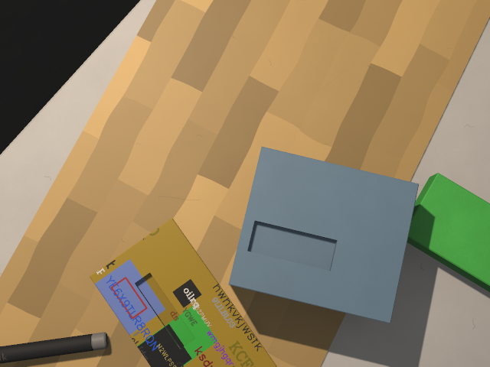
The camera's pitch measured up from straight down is 8°.
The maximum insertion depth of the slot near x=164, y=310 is 5 mm.
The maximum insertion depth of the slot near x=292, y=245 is 5 mm.
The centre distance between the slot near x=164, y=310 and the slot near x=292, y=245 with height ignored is 96 mm.
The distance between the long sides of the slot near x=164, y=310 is 13 mm.
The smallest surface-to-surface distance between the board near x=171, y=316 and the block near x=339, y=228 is 6 mm.
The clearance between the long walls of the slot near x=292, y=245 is 20 mm.
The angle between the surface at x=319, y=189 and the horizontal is 0°.
